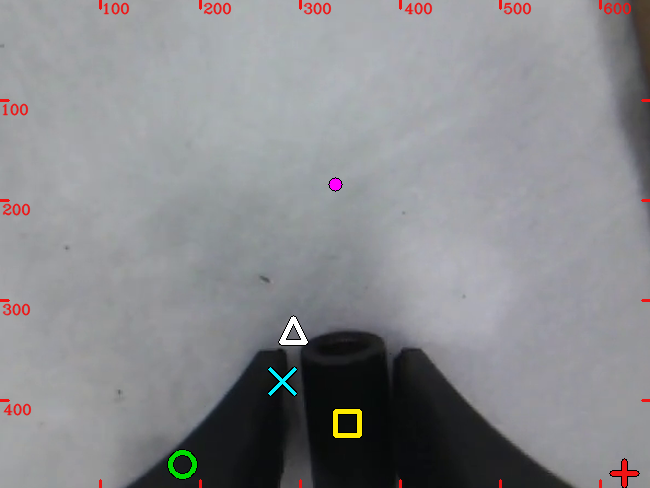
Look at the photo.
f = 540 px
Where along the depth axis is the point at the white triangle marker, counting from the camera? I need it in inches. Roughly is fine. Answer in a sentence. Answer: The estimated depth of the point at the white triangle marker from the camera is 5 in.
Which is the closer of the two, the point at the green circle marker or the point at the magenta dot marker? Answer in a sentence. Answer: Of the point at the green circle marker and the point at the magenta dot marker, the shallower in depth is the point at the green circle marker.
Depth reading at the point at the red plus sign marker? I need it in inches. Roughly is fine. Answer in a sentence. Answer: In camera coordinates, the point at the red plus sign marker has a depth of 5 in.
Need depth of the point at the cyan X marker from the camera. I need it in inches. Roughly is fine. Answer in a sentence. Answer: The distance between the lens and the point at the cyan X marker is 4 in.
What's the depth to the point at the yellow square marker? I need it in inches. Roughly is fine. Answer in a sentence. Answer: The picture puts the point at the yellow square marker at a depth of 4 in.
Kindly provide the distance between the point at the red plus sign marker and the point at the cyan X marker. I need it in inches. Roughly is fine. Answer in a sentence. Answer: From the point at the red plus sign marker to the point at the cyan X marker it is 3 in.
